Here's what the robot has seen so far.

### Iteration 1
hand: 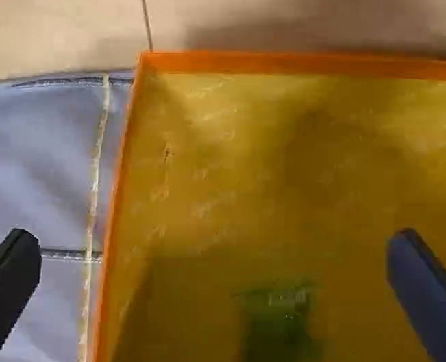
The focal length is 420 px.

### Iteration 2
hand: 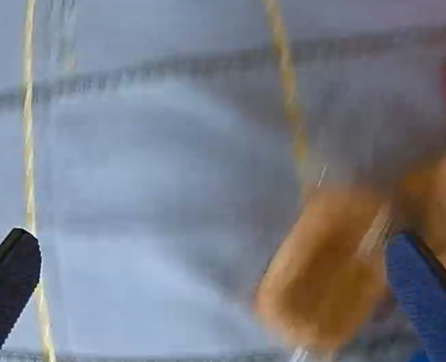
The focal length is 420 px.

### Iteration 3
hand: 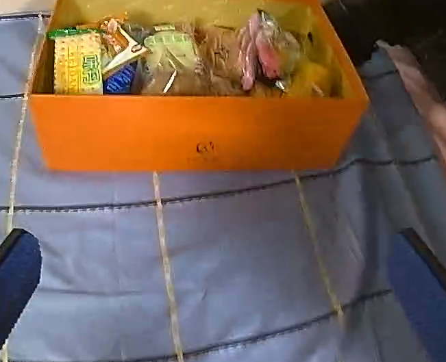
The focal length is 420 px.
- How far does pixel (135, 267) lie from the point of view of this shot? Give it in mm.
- ~376 millimeters.
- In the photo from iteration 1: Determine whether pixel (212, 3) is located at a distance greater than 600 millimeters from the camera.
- No.
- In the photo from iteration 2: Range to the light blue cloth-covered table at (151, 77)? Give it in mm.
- ~224 millimeters.
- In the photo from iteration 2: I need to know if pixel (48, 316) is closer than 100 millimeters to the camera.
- No.
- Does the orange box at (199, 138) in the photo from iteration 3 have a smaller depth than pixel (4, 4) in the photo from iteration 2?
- No.
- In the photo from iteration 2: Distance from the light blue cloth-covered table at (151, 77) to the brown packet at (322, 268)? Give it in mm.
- ~135 millimeters.
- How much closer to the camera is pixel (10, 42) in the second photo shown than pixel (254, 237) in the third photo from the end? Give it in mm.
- 63 millimeters.
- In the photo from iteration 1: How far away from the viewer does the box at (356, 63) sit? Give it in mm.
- ~246 millimeters.
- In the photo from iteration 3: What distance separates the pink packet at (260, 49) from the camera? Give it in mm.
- ~424 millimeters.
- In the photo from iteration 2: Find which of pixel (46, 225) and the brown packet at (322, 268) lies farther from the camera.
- Pixel (46, 225).
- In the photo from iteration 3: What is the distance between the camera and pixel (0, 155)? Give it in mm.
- ~418 millimeters.
